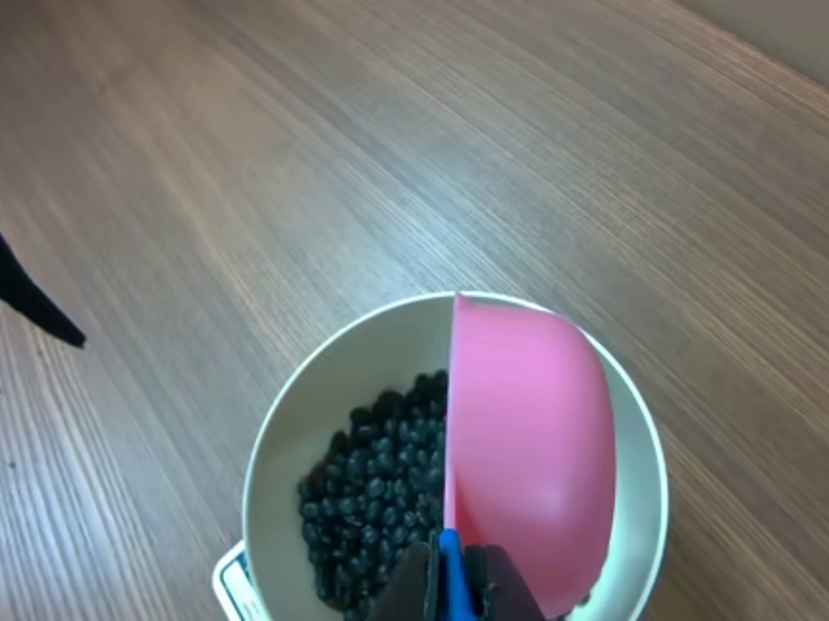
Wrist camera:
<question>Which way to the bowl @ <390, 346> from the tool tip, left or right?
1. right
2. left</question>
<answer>2. left</answer>
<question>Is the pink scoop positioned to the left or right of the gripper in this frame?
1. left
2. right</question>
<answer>2. right</answer>
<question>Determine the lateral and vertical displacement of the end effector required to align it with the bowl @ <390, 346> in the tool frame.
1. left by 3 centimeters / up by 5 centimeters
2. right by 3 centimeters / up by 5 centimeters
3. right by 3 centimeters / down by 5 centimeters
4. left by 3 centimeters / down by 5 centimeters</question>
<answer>4. left by 3 centimeters / down by 5 centimeters</answer>
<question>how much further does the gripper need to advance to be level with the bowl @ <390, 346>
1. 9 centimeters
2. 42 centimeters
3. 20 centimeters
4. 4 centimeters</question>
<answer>3. 20 centimeters</answer>
